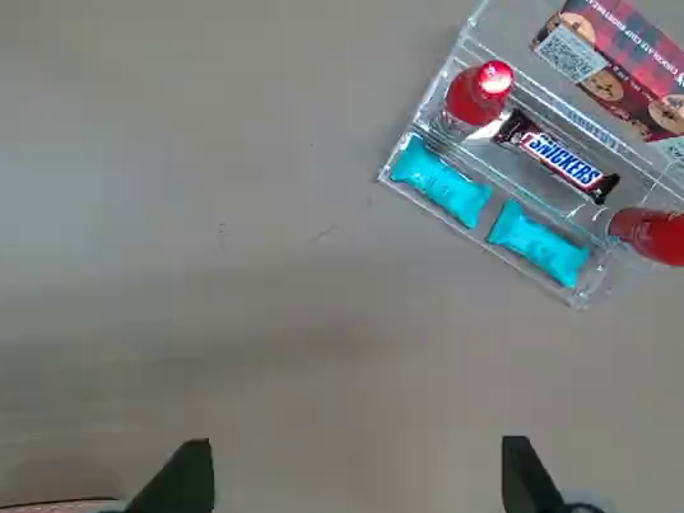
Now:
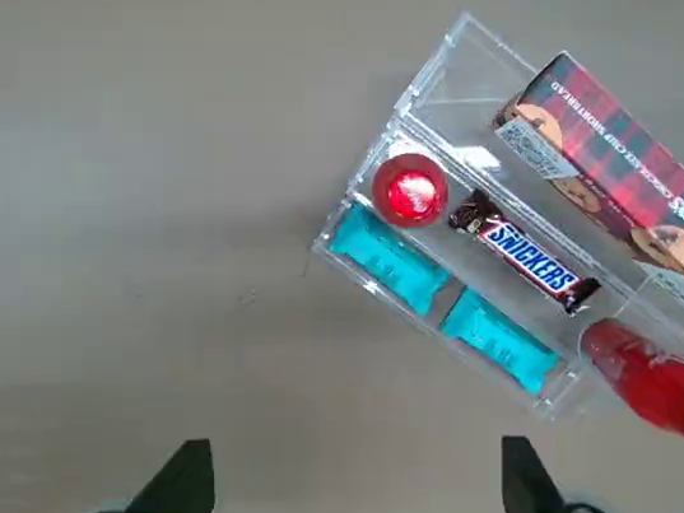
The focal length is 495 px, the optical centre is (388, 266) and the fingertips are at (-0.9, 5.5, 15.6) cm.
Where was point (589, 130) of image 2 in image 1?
[614, 28]
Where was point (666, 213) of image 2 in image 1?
[674, 85]
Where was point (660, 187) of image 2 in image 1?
[668, 67]
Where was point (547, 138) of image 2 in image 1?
[583, 37]
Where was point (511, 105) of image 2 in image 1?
[553, 18]
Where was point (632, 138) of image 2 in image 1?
[646, 31]
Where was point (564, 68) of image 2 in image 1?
out of view
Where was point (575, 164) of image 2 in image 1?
[605, 56]
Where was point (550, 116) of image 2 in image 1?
[585, 20]
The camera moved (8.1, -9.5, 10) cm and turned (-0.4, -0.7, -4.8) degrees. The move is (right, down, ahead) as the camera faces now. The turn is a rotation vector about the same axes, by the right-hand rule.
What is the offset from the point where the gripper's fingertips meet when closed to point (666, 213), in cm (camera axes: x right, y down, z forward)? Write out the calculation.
In image 1: (674, 85)
Lens distortion: small
Corrected for the turn = (674, 85) rotated by (0.4, 0.7, 4.8) degrees = (697, 105)
Shift in y = 105 - 213 = -108 px
Pixels from centre = 105 - 266 = -161 px
Depth = (focal length * move down - pixels from centre * move ahead) / shift = (495 * (-9.5) - (-161) * 10) / (-108) = (-4702.5 - (-1610)) / (-108) = -3092.5 / (-108) = 28.6 cm
Right of the camera = (x - centre x) * depth / focal length = (666 - 388) * 28.6 / 495 = 16.1 cm
Down from the camera = (y - centre y) * depth / focal length = (213 - 266) * 28.6 / 495 = -3.1 cm
From the fingertips = (right, down, depth) - fingertips = (16.1, -3.1, 28.6) - (-0.9, 5.5, 15.6) = (17.0, -8.6, 13.0) cm
Between the fingers? no
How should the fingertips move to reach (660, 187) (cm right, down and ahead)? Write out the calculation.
In image 1: (668, 67)
Lens distortion: small
Corrected for the turn = (668, 67) rotated by (0.4, 0.7, 4.8) degrees = (693, 86)
Shift in y = 86 - 187 = -101 px
Pixels from centre = 86 - 266 = -180 px
Depth = (focal length * move down - pixels from centre * move ahead) / shift = (495 * (-9.5) - (-180) * 10) / (-101) = (-4702.5 - (-1800)) / (-101) = -2902.5 / (-101) = 28.7 cm
Right of the camera = (x - centre x) * depth / focal length = (660 - 388) * 28.7 / 495 = 15.8 cm
Down from the camera = (y - centre y) * depth / focal length = (187 - 266) * 28.7 / 495 = -4.6 cm
From the fingertips = (right, down, depth) - fingertips = (15.8, -4.6, 28.7) - (-0.9, 5.5, 15.6) = (16.7, -10.1, 13.1) cm
Between the fingers? no
